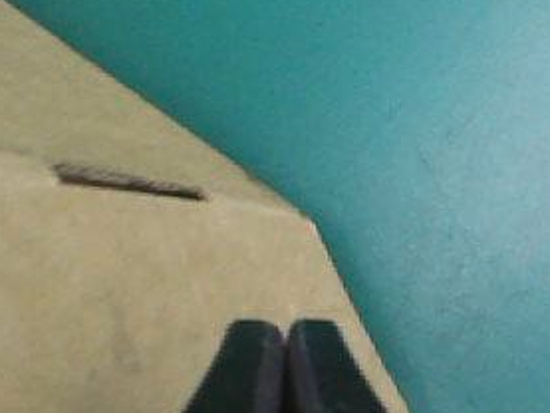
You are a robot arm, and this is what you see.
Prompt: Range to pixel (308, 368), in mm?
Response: Its depth is about 105 mm.

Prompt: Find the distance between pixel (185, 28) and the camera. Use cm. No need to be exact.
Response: It's roughly 33 cm from the lens.

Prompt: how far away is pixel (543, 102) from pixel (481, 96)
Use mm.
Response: Roughly 18 mm.

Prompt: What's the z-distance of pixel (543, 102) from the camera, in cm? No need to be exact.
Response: 29 cm from the camera.

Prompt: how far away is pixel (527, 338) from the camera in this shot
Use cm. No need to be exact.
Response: It's roughly 29 cm from the lens.

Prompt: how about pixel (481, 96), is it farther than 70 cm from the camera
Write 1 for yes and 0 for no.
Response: 0

